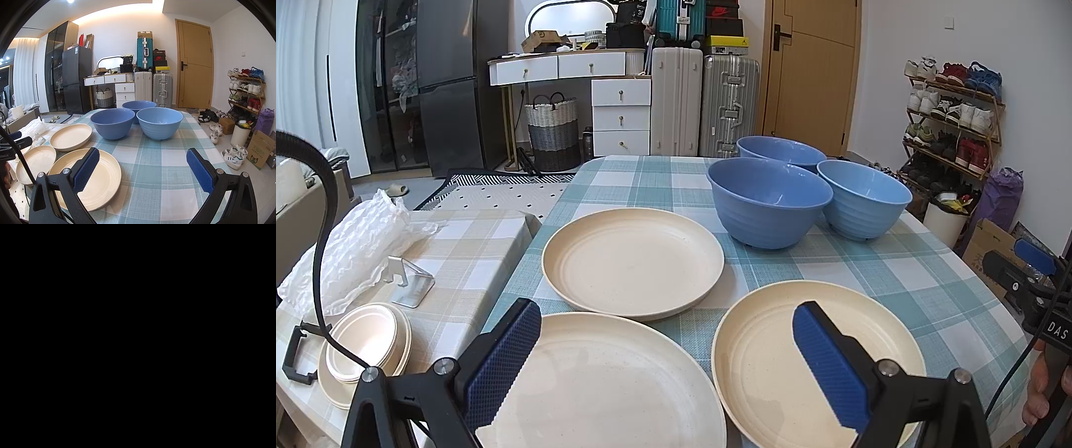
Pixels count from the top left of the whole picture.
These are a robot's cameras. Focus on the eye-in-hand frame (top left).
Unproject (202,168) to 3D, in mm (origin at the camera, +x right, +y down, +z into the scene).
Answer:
(49, 41, 71)

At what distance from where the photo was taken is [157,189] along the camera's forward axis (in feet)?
0.649

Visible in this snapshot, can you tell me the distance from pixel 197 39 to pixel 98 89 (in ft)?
8.798

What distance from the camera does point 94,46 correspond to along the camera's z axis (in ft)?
6.483

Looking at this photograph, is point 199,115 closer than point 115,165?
No

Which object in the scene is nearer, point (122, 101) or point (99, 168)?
point (99, 168)

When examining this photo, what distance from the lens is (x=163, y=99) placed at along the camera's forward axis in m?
1.895

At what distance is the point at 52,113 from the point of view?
2213 millimetres

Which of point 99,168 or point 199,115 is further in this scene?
point 199,115

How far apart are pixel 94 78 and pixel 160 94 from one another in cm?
131.7

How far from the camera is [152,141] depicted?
0.378 metres

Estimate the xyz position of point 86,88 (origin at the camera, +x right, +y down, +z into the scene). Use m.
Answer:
(-1.263, -0.674, 2.048)

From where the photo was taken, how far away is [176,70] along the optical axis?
2.146m

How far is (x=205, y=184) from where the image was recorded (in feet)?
0.200

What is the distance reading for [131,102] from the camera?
1.999ft

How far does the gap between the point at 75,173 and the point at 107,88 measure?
7.720 feet

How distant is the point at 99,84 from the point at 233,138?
2662 millimetres
